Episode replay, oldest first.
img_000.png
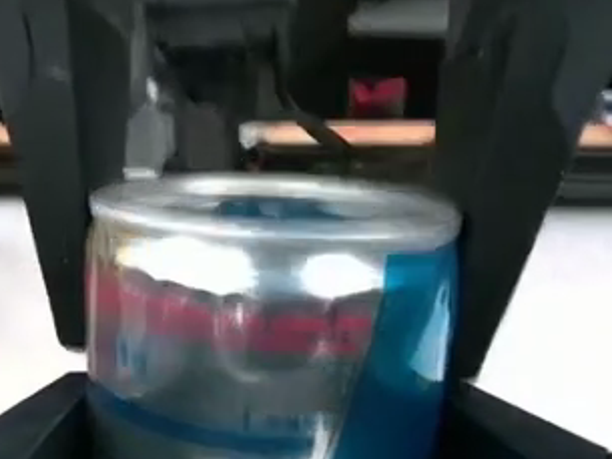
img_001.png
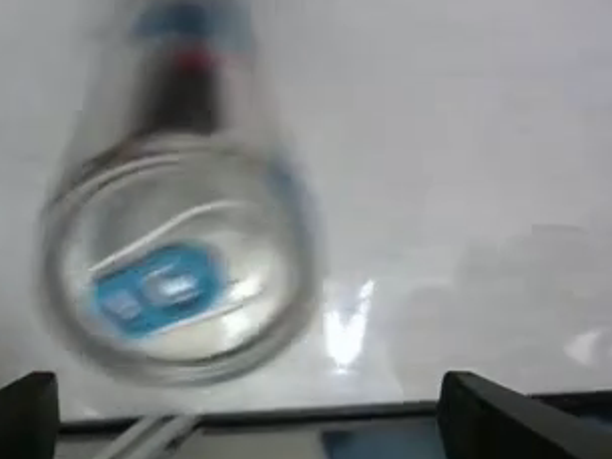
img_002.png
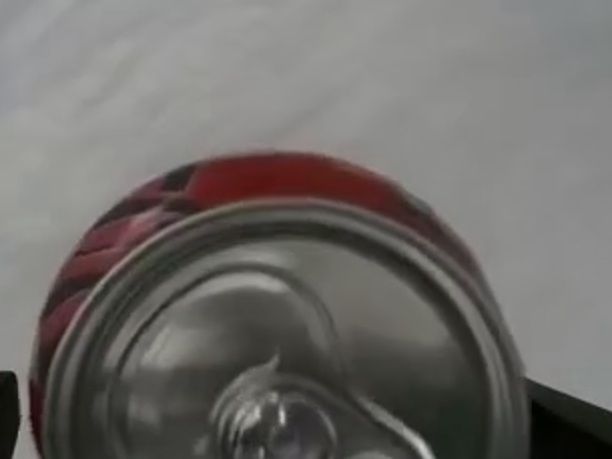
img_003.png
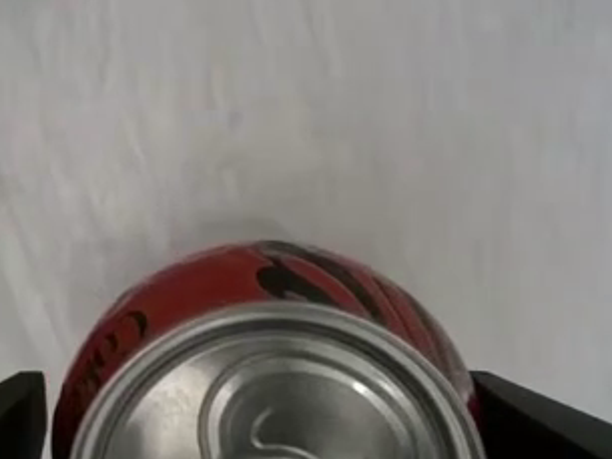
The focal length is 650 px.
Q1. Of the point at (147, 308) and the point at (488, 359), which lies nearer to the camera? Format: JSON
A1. {"answer": "point at (147, 308)"}

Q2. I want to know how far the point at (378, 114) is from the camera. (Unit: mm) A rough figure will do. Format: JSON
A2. {"answer_mm": 204}

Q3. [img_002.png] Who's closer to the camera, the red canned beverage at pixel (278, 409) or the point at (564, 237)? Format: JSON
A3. {"answer": "red canned beverage at pixel (278, 409)"}

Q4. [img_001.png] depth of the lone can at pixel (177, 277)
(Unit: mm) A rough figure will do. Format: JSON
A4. {"answer_mm": 111}

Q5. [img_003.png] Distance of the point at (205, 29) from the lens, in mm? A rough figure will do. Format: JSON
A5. {"answer_mm": 196}

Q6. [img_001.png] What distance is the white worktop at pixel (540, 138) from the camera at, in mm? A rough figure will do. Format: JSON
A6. {"answer_mm": 270}

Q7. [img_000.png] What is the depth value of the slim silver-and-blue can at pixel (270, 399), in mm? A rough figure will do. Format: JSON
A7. {"answer_mm": 76}

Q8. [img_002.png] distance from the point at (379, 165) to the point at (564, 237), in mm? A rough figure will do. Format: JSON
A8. {"answer_mm": 60}

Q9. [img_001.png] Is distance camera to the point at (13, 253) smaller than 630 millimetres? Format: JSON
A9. {"answer": true}

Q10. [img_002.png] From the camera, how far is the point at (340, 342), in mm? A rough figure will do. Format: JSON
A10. {"answer_mm": 82}

